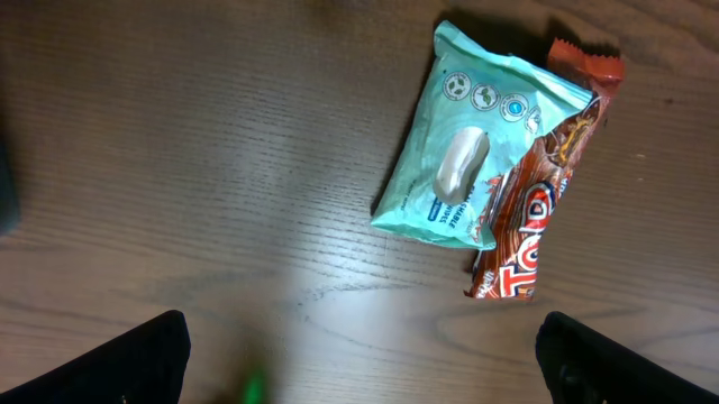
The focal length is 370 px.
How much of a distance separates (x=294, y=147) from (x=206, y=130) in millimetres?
54

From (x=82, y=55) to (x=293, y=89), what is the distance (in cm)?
11.5

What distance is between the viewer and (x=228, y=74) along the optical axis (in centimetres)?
20.4

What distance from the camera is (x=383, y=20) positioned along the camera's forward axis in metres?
0.194

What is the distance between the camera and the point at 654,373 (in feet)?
0.204

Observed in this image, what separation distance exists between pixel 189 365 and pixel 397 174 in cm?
25.4

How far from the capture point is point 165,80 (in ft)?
0.671

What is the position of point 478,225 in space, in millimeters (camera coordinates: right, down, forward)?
(65, 12, 203)

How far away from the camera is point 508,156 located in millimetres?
188

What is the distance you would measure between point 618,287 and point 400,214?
20.2 cm

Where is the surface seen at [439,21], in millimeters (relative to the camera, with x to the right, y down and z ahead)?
(42, -97, 195)

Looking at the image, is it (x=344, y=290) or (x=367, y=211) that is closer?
(x=367, y=211)

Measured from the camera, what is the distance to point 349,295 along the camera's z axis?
28.4cm

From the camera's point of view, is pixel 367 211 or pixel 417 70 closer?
pixel 417 70

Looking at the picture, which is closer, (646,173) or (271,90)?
(271,90)

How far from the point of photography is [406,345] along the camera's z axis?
0.313 meters

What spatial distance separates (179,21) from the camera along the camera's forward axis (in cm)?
19.1
